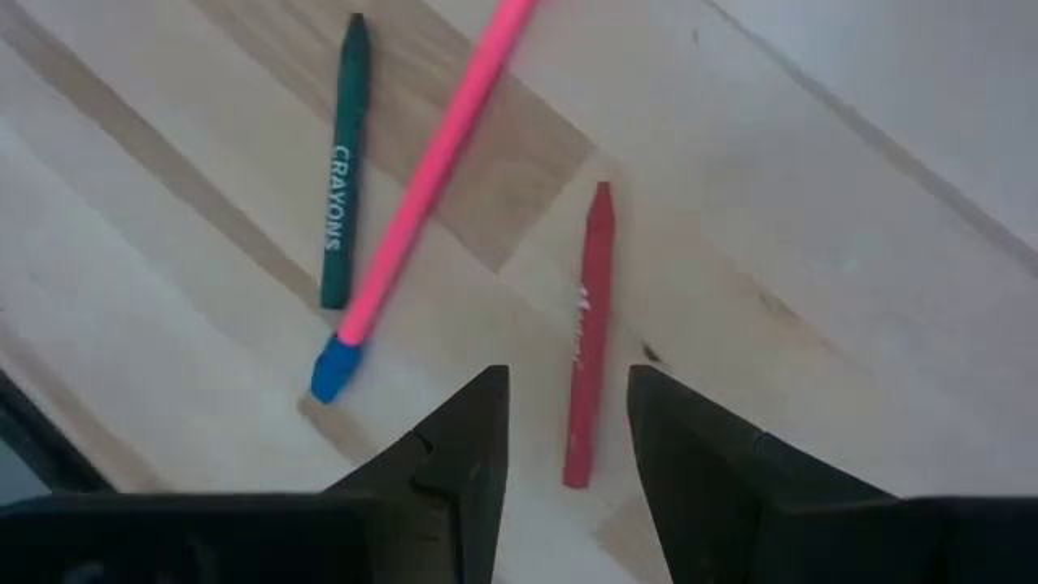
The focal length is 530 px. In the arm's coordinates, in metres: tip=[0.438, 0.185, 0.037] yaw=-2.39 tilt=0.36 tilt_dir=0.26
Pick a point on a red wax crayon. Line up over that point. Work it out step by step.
Red wax crayon: pixel (586, 331)
Going straight down, the gripper lands at: (603, 333)
Offset right in the image ≈ -0.006 m
Offset up in the image ≈ 0.000 m
Image right, in the arm's axes = (cos(yaw), sin(yaw)) = (cos(-2.39), sin(-2.39)) = (-0.731, -0.683)
Image up, in the arm's axes = (-sin(yaw), cos(yaw)) = (0.683, -0.731)
Move = offset right × image right + offset up × image up = -0.006 × (-0.731, -0.683) + 0.000 × (0.683, -0.731) = (0.004, 0.004) m
Target = tip + move = (0.438, 0.185) + (0.004, 0.004) = (0.442, 0.189) m
Length of the move = √(0.004² + 0.004²) = 0.006 m
Lined up to begin with (within 0.02 m)? 0.006 < 0.02, so yes
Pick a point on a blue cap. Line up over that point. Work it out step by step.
Blue cap: pixel (334, 370)
Going straight down, the gripper lands at: (603, 333)
Offset right in the image ≈ -0.085 m
Offset up in the image ≈ -0.018 m
Image right, in the arm's axes = (cos(yaw), sin(yaw)) = (cos(-2.39), sin(-2.39)) = (-0.731, -0.683)
Image up, in the arm's axes = (-sin(yaw), cos(yaw)) = (0.683, -0.731)
Move = offset right × image right + offset up × image up = -0.085 × (-0.731, -0.683) + (-0.018) × (0.683, -0.731) = (0.050, 0.071) m
Target = tip + move = (0.438, 0.185) + (0.050, 0.071) = (0.488, 0.256) m
Length of the move = √(0.050² + 0.071²) = 0.087 m
Lined up to begin with (within 0.02 m)? 0.087 ≥ 0.02, so no
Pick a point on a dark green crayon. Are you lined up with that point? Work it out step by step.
Dark green crayon: pixel (339, 163)
Going straight down, the gripper lands at: (603, 333)
Offset right in the image ≈ -0.079 m
Offset up in the image ≈ 0.047 m
Image right, in the arm's axes = (cos(yaw), sin(yaw)) = (cos(-2.39), sin(-2.39)) = (-0.731, -0.683)
Image up, in the arm's axes = (-sin(yaw), cos(yaw)) = (0.683, -0.731)
Move = offset right × image right + offset up × image up = -0.079 × (-0.731, -0.683) + 0.047 × (0.683, -0.731) = (0.090, 0.020) m
Target = tip + move = (0.438, 0.185) + (0.090, 0.020) = (0.528, 0.205) m
Length of the move = √(0.090² + 0.020²) = 0.092 m
Lined up (within 0.02 m)? 0.092 ≥ 0.02, so no
